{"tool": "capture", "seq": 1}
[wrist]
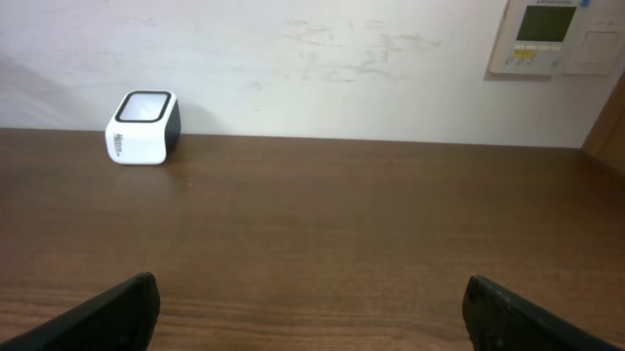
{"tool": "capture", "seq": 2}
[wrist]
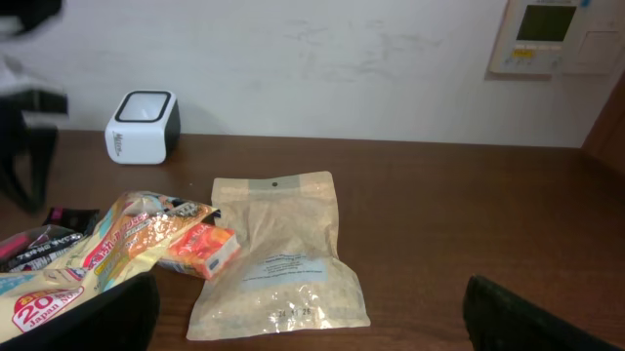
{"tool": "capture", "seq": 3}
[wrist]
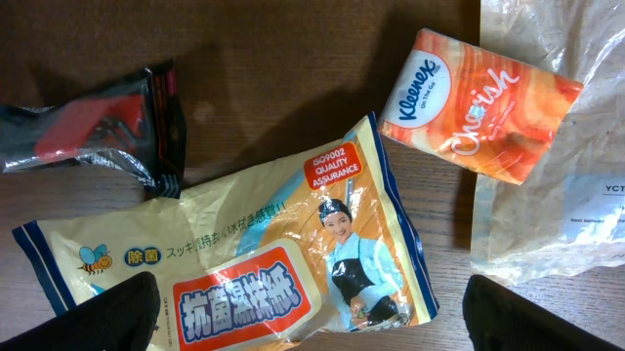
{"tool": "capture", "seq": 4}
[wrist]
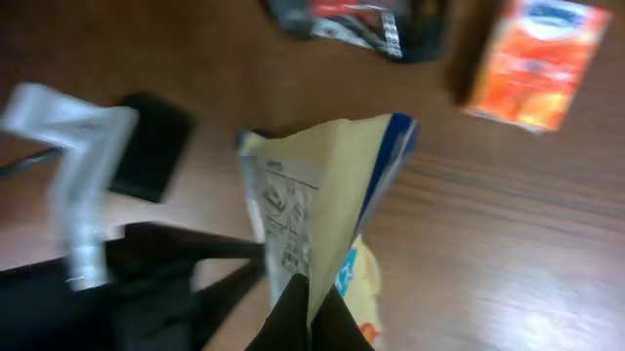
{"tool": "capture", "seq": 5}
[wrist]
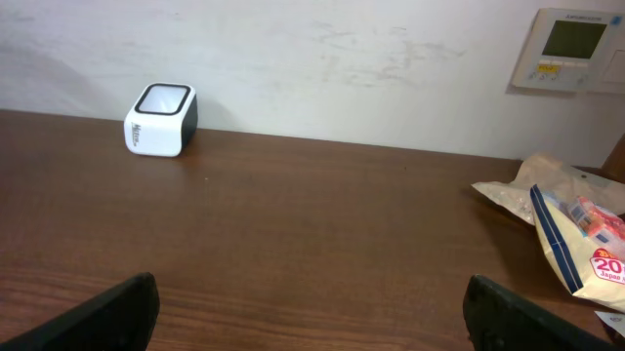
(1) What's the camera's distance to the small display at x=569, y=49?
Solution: The camera is 0.505 m from the small display at x=569, y=49.
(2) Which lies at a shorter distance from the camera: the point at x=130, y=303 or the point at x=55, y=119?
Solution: That would be the point at x=130, y=303.
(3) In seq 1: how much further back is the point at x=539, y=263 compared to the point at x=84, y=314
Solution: About 0.279 m further away.
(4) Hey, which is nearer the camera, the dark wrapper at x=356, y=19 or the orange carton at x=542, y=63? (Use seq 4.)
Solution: The orange carton is closer.
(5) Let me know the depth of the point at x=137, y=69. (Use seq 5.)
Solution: Estimated at 0.590 m.
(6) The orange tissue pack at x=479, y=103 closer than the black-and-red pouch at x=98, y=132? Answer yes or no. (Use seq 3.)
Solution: yes
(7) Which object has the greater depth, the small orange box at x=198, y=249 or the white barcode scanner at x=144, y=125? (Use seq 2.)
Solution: I think the white barcode scanner.
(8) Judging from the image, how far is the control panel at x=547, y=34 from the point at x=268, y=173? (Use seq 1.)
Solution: About 0.542 m apart.
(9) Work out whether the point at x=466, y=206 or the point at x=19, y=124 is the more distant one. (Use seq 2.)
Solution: That would be the point at x=466, y=206.
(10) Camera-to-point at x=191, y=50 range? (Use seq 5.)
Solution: 0.570 m.
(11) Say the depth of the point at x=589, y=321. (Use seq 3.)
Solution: 0.198 m, roughly.
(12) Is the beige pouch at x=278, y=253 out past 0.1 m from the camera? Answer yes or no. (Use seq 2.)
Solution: yes
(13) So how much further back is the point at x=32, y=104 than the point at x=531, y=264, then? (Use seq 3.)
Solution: About 0.037 m further away.
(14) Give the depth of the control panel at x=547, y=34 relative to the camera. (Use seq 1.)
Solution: Around 0.551 m.
